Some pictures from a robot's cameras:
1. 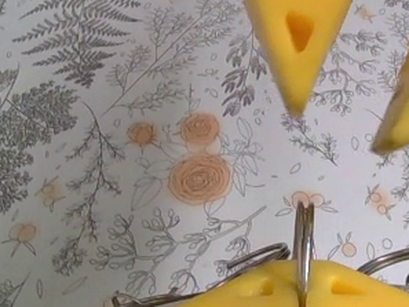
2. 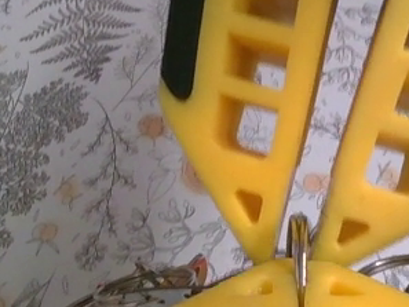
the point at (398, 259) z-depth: 27.1 cm.
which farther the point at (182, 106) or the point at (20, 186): The point at (20, 186).
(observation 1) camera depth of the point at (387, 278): 29.4 cm.
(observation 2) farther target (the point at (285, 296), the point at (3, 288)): The point at (3, 288).
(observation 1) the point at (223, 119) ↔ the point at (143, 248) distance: 10.6 cm.
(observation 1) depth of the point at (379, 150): 9.4 cm.
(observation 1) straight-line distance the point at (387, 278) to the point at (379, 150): 22.2 cm.
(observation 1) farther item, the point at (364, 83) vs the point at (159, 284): The point at (364, 83).
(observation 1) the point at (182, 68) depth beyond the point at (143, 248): 9.0 cm.
